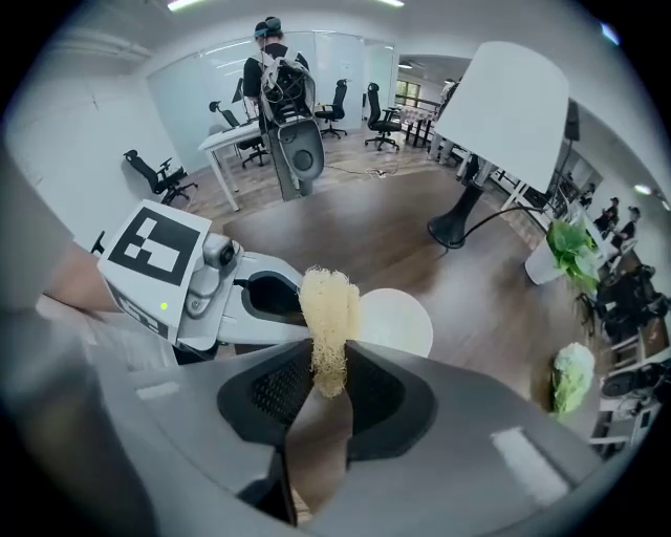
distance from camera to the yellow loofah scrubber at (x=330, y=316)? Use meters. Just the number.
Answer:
0.112
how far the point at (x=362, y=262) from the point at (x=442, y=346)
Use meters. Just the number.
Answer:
0.191
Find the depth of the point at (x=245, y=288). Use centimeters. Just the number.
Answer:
12.7
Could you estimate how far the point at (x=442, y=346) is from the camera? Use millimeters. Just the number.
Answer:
196
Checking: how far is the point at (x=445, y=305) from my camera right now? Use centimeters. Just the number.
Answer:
23.1
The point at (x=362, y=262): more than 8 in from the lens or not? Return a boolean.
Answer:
True
